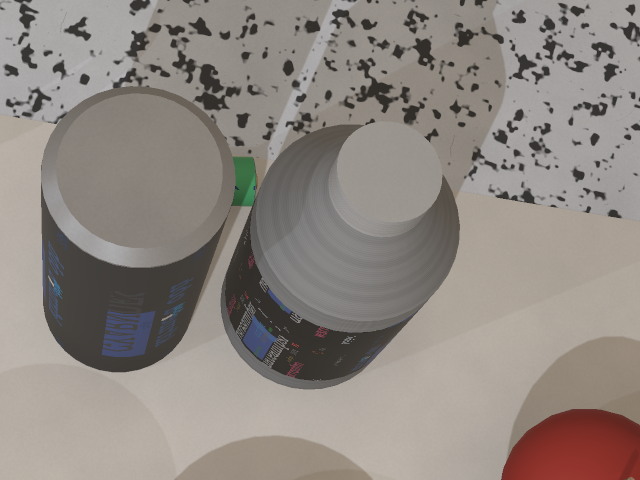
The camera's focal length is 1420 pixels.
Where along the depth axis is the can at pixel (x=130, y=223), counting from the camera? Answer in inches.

14.9

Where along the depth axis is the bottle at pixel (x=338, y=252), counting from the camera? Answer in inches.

16.1

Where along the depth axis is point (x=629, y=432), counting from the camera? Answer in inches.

18.7

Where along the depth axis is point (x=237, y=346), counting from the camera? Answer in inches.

20.0

